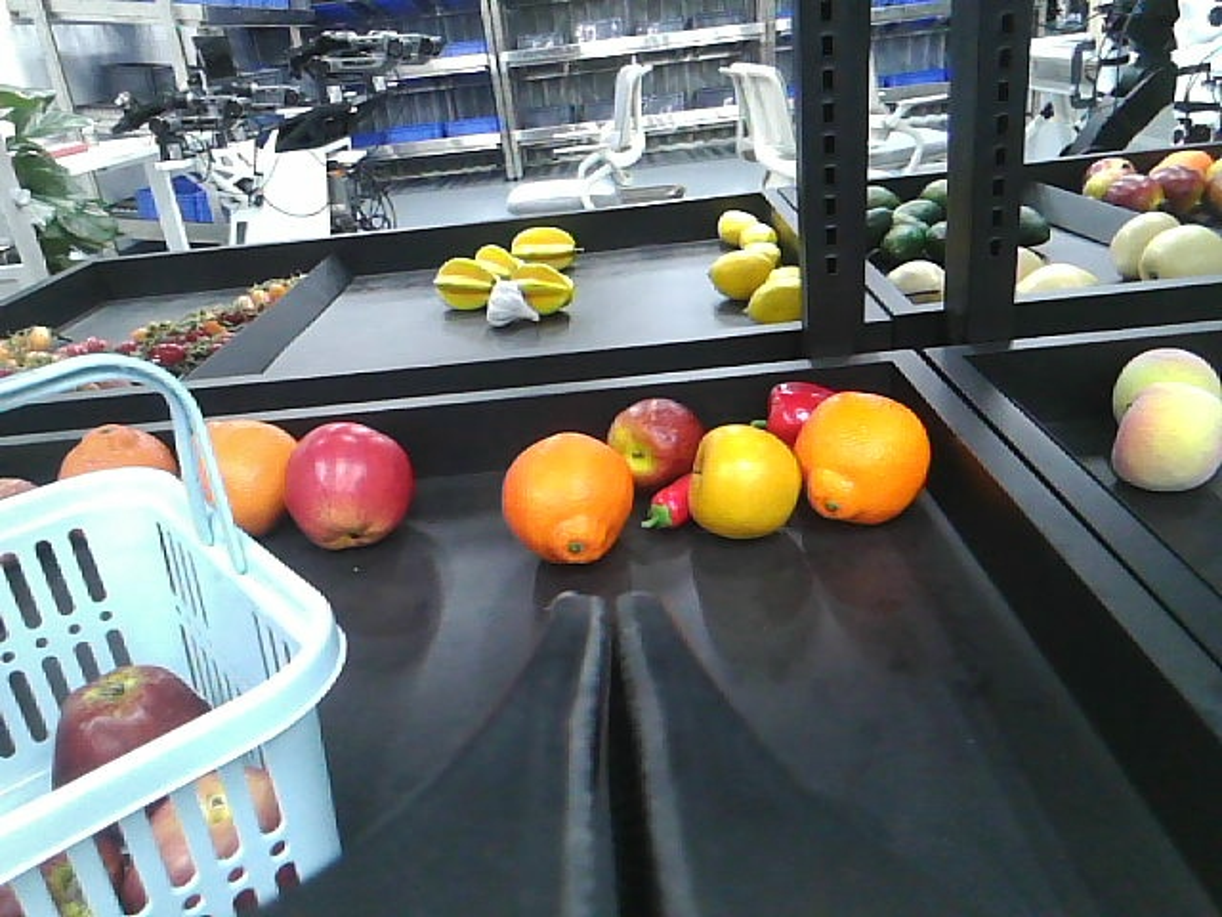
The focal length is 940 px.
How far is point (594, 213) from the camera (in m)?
1.503
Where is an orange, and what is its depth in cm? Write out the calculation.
Location: (568, 495)
Opposite edges: (568, 432), (568, 562)
Size in pixels = 562 - 432 = 130 px
True size ≈ 9.2 cm
Distance from the camera = focal length × true size / size in pixels = 940 × 9.2 / 130 = 66.5 cm
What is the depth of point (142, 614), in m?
0.535
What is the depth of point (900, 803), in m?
0.449
